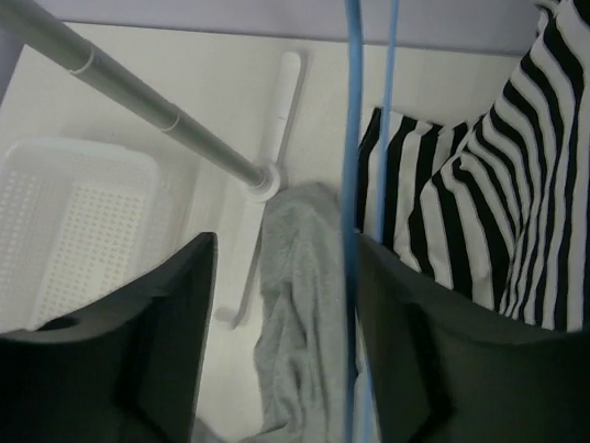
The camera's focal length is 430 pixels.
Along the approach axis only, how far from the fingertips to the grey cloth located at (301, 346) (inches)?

3.3 inches

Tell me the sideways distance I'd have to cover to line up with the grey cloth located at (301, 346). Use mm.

Right: 17 millimetres

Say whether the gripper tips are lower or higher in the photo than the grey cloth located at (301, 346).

Higher

